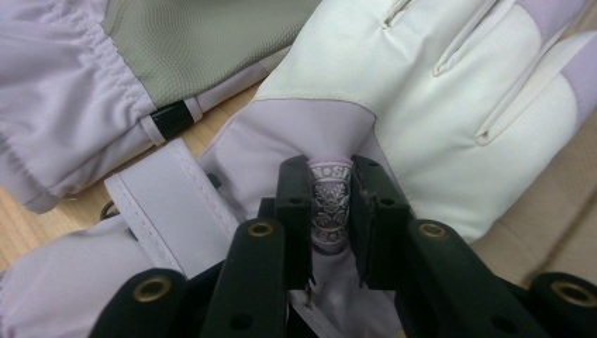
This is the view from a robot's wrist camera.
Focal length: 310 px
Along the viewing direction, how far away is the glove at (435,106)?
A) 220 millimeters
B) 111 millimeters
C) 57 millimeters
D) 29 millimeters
B
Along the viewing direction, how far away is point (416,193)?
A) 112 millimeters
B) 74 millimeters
A
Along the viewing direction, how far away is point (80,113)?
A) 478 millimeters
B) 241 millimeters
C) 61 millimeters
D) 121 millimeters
D
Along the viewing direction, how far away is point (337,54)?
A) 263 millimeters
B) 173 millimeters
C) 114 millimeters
C
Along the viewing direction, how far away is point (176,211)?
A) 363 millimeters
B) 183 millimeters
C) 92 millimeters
C
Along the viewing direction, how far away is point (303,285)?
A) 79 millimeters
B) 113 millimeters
A
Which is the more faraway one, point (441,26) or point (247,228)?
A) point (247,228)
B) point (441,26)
B
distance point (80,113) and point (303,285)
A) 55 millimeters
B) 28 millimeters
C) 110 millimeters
C
